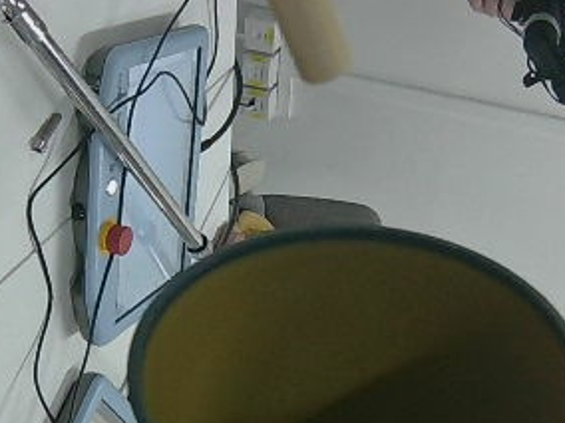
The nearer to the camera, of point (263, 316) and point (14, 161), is point (263, 316).
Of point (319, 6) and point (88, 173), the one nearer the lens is point (319, 6).
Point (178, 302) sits 16.7cm from the camera.
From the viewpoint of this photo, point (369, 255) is 17.7cm away.
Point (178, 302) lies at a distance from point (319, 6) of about 5.9cm.
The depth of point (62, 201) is 83.9cm.
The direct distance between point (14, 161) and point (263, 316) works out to 60.9cm.
